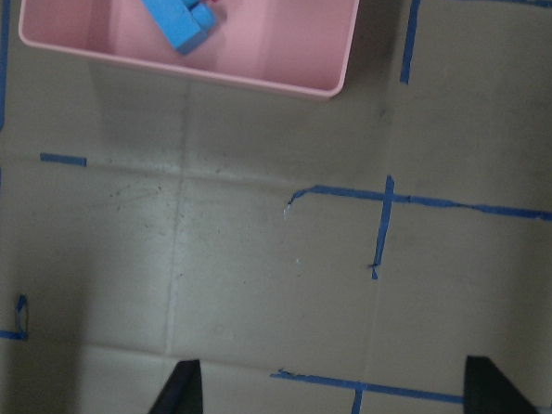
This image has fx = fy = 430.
For the TCP to aim directly at the blue block near (186, 26), the required in-plane correction is 5.3 inches to the left and 8.8 inches up.
Along the tool axis, the blue block near (186, 26) sits beyond the tool tip by 13.2 inches.
